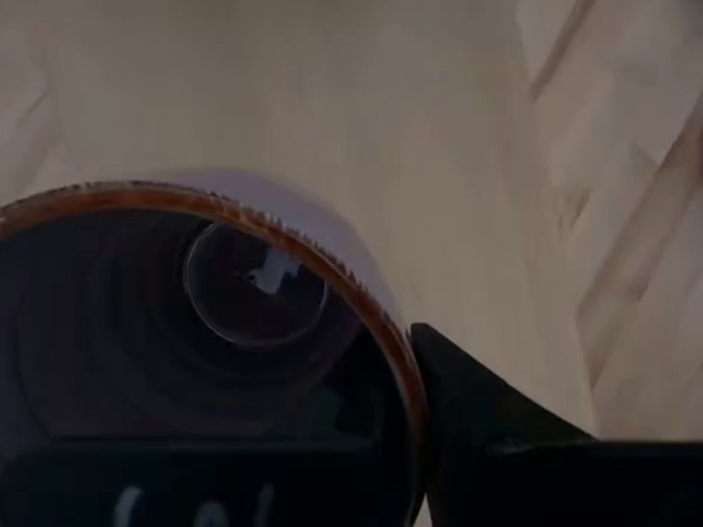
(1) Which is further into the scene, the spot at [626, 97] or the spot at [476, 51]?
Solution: I'd go with the spot at [626, 97].
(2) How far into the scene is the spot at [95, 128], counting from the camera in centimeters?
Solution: Around 17.2 cm.
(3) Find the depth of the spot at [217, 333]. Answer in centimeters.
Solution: Roughly 16.4 cm.
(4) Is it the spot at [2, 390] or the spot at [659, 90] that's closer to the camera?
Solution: The spot at [2, 390], it seems.
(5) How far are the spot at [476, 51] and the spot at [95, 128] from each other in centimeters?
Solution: Best guess: 15.9 cm.
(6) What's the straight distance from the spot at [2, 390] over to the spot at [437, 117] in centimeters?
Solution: I'd say 17.8 cm.
